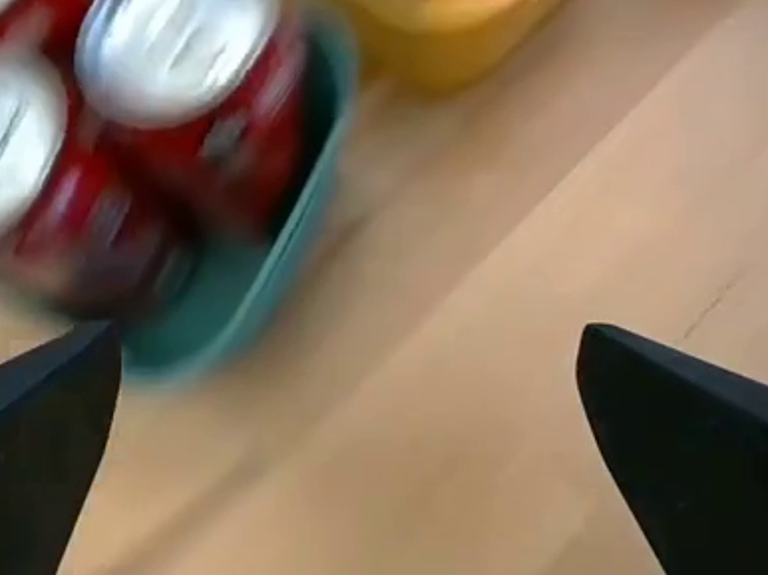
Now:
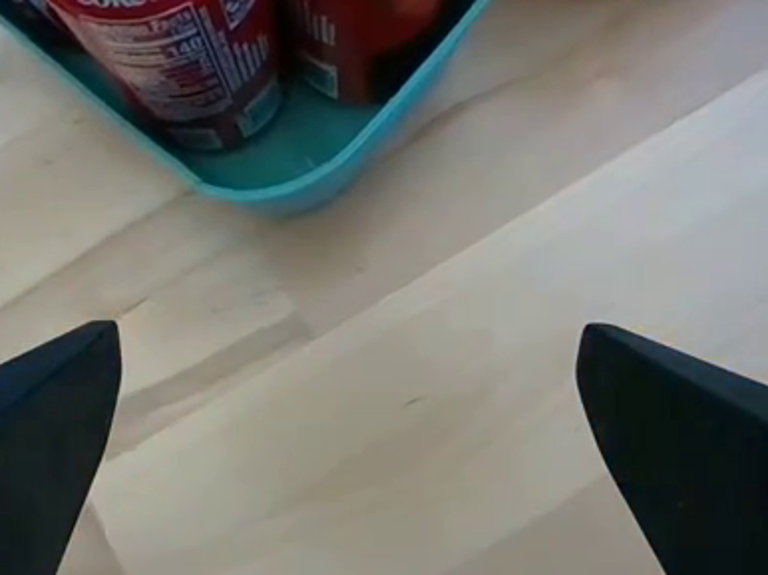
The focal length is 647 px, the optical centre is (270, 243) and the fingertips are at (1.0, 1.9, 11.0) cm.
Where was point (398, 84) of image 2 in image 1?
[284, 220]
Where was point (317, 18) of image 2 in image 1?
[196, 198]
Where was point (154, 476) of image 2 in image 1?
out of view
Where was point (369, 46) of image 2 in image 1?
[246, 204]
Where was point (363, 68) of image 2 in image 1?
[250, 218]
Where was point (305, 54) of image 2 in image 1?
[202, 218]
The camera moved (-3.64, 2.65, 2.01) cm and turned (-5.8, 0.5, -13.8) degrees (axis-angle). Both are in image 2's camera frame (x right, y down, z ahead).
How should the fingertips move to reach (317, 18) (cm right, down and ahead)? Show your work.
In image 1: (196, 198)
Lens distortion: small
Corrected for the turn = (196, 198) rotated by (5.8, -0.5, 13.8) degrees = (210, 115)
Parallax in x = 210 - 317 = -107 px
Pixels from centre = 210 - 270 = -60 px
Depth = (focal length * move right - pixels from centre * move ahead) / parallax = (647 * (-3.64) - (-60) * 2.01) / (-107) = (-2355.08 - (-120.6)) / (-107) = -2234.48 / (-107) = 20.9 cm
Right of the camera = (x - centre x) * depth / focal length = (317 - 270) * 20.9 / 647 = 1.5 cm
Down from the camera = (y - centre y) * depth / focal length = (18 - 243) * 20.9 / 647 = -7.3 cm
Offset = (right, down, depth) - fingertips = (1.5, -7.3, 20.9) - (1.0, 1.9, 11.0) = (0.5, -9.2, 9.9) cm
Between the fingers? no
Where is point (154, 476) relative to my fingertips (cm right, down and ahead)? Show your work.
In image 1: out of view, so can't triangulate
Depth by eye: about 24.7 cm
Right of the camera = (x - centre x) * depth / focal length = (154 - 270) * 24.7 / 647 = -4.4 cm
Down from the camera = (y - centre y) * depth / focal length = (476 - 243) * 24.7 / 647 = 8.9 cm
Offset = (right, down, depth) - fingertips = (-4.4, 8.9, 24.7) - (1.0, 1.9, 11.0) = (-5.4, 7.0, 13.7) cm
Between the fingers? no
